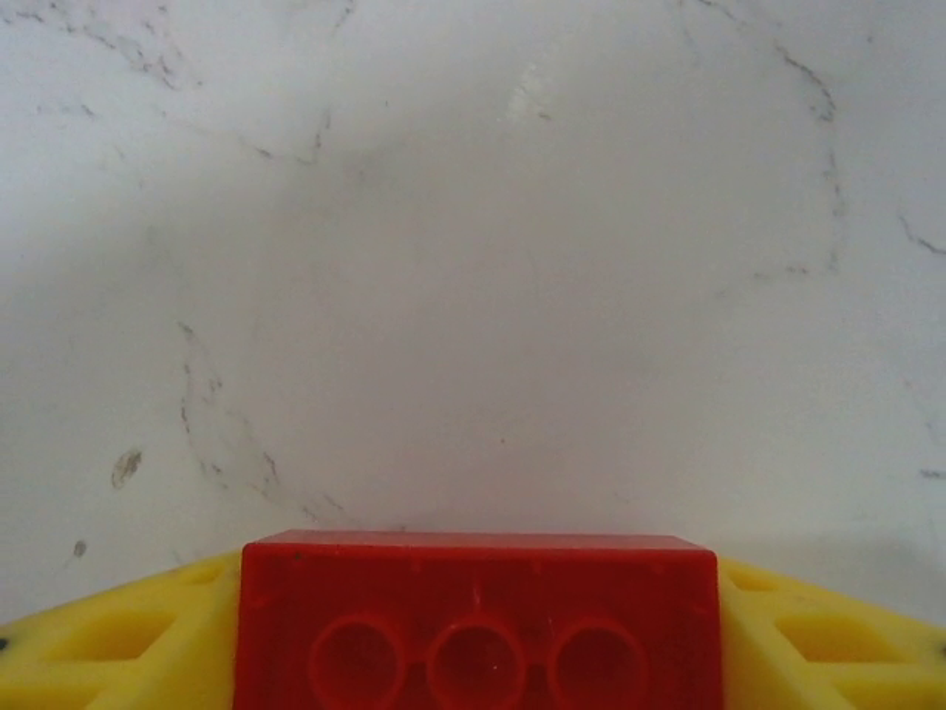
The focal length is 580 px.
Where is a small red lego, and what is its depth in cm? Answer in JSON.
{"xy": [359, 620], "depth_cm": 7.4}
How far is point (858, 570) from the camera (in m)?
0.097
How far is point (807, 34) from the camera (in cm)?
11.4
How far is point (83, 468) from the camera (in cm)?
10.7
